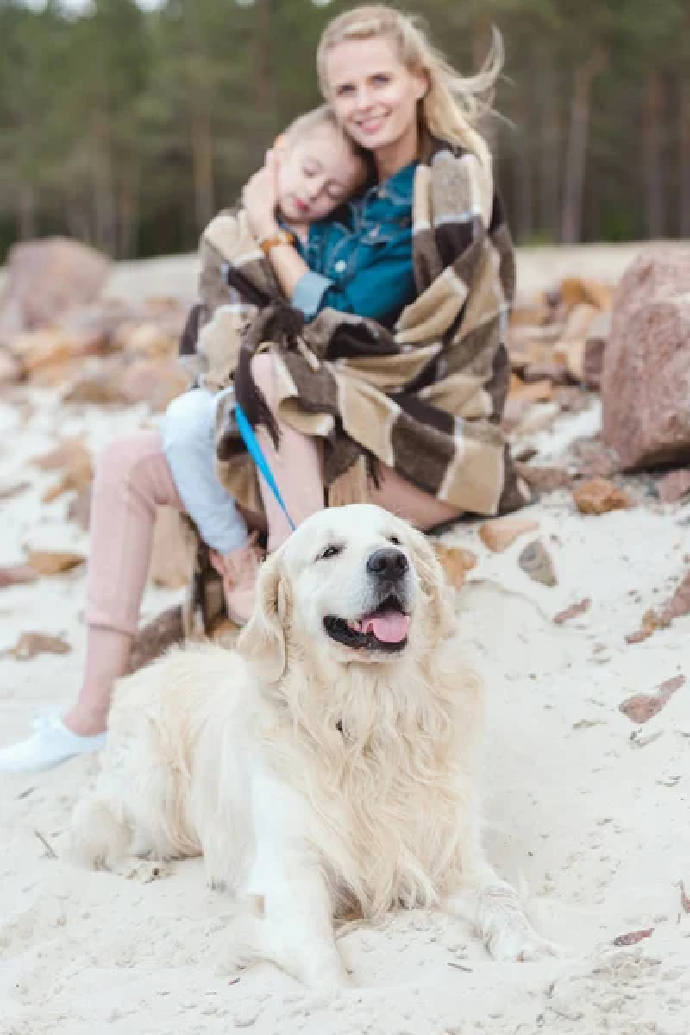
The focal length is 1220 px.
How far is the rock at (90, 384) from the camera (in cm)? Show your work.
Edge pixels: (63, 397), (125, 398)
True size ≈ 37.4 cm
Size in pixels = √((125 - 63)² + (398 - 397)²) = 62 px
Depth = focal length × true size / size in pixels = 1220 × 37.4 / 62 = 735.9 cm
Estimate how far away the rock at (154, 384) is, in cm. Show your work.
Edge pixels: (121, 384), (188, 384)
True size ≈ 38.6 cm
Size in pixels = 188 - 121 = 67 px
Depth = focal length × true size / size in pixels = 1220 × 38.6 / 67 = 702.9 cm
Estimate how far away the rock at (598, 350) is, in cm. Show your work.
Edge pixels: (601, 313), (588, 387)
True size ≈ 30.9 cm
Size in pixels = √((601 - 588)² + (387 - 313)²) = 75 px
Depth = focal length × true size / size in pixels = 1220 × 30.9 / 75 = 502.6 cm
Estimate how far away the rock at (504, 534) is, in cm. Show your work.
Edge pixels: (488, 549), (533, 519)
True size ≈ 17.4 cm
Size in pixels = √((533 - 488)² + (549 - 519)²) = 54 px
Depth = focal length × true size / size in pixels = 1220 × 17.4 / 54 = 393.1 cm
